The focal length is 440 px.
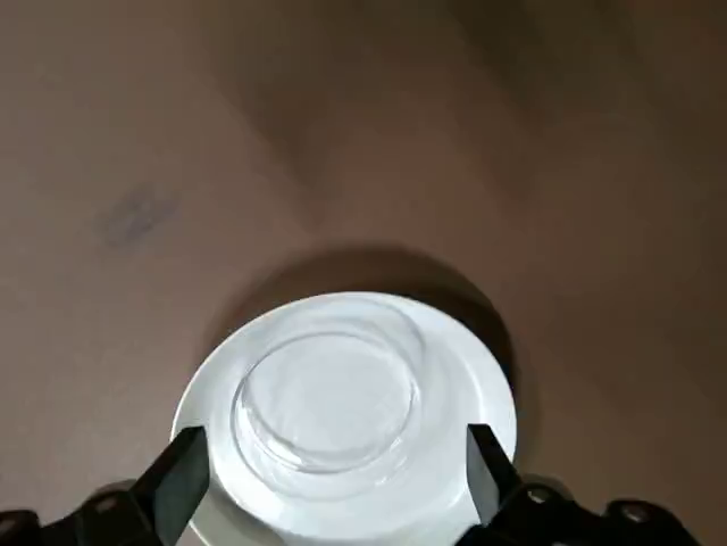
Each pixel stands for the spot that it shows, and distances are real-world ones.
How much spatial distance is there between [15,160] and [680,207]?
332 millimetres

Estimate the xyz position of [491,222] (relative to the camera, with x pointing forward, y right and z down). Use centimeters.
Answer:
(22.8, 6.6, -2.7)

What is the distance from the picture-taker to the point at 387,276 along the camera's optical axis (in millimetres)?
229

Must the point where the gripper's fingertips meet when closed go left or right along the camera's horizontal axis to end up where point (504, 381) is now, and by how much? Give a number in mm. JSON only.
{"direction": "right", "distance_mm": 83}

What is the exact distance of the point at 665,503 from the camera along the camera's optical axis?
297mm

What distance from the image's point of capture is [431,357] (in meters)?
0.241

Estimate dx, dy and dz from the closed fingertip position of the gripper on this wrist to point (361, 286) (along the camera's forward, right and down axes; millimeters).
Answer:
(73, 7, -49)

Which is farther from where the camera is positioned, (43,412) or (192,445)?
(43,412)

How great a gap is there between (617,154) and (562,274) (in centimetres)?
6.8

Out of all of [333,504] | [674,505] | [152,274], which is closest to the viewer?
[152,274]

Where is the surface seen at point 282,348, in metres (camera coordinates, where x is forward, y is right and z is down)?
(0.229, -0.043, 0.038)

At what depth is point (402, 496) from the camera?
0.266m

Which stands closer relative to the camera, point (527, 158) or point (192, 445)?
point (192, 445)

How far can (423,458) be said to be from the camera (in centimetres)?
26.0

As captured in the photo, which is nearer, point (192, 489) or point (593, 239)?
point (192, 489)

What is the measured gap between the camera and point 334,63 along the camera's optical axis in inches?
7.84

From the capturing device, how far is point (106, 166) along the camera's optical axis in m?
0.199

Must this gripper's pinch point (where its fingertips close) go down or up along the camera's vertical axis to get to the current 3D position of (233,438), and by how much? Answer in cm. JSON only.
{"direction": "down", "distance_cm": 3.5}

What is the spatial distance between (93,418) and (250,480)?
0.090m

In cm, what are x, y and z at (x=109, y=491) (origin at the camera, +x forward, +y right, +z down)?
(9.9, -5.8, 4.9)

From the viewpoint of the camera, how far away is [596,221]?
236mm

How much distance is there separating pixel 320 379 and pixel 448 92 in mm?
159

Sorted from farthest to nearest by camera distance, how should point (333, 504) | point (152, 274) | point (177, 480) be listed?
point (333, 504) > point (152, 274) > point (177, 480)

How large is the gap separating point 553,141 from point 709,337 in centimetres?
16.1

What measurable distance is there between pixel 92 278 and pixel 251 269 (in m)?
0.076

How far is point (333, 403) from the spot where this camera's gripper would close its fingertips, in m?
0.089

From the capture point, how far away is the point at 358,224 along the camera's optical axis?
22.0 cm
